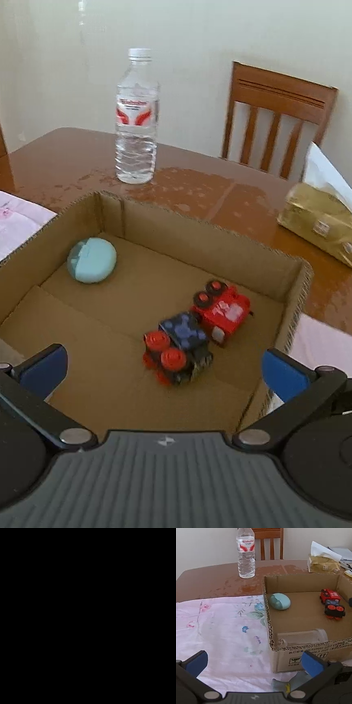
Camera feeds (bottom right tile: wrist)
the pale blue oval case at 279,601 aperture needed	5.6 centimeters.
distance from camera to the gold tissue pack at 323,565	50.1 centimeters.
